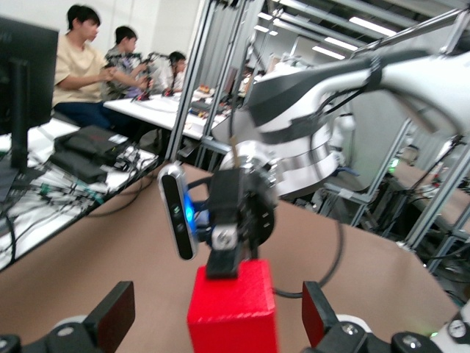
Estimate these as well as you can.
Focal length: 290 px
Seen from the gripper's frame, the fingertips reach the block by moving 1 cm right, 6 cm down and 8 cm forward.
